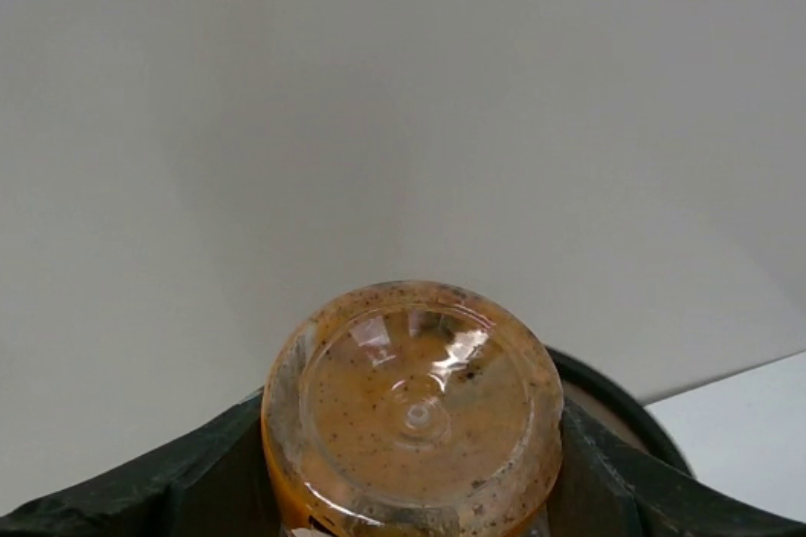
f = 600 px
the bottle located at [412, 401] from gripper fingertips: 23 mm
